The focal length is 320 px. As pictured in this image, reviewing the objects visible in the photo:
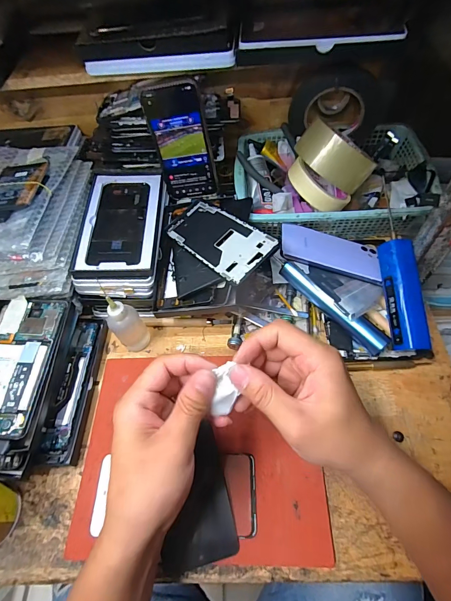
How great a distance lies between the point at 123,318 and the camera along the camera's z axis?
1.209 ft

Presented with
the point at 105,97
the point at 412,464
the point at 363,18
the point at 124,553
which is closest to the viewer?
the point at 124,553

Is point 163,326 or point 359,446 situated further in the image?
point 163,326

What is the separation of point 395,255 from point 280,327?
21.9 centimetres

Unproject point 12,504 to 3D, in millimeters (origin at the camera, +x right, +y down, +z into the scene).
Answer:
(-214, 205, 330)

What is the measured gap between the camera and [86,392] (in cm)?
39.2

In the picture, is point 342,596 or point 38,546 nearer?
point 38,546

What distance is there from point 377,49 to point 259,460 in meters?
0.502

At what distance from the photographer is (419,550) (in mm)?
249

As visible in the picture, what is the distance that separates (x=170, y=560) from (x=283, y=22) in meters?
0.582

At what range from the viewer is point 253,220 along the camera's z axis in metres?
0.428

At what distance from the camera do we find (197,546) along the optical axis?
12.11 inches

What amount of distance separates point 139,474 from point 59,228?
296mm

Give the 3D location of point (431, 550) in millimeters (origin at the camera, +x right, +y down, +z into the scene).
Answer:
(153, 186, 242)

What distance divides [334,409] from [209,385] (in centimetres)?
9.2

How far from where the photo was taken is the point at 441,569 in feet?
0.789

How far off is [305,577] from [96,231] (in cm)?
43.3

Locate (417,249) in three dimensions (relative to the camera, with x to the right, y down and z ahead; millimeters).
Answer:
(228, -61, 383)

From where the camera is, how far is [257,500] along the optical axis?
324 mm

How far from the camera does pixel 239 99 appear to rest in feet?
1.541

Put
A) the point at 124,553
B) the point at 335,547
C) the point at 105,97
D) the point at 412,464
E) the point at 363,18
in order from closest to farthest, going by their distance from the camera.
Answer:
the point at 124,553 → the point at 412,464 → the point at 335,547 → the point at 363,18 → the point at 105,97

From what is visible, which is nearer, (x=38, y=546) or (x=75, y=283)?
(x=38, y=546)

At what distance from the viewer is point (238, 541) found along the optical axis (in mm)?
308
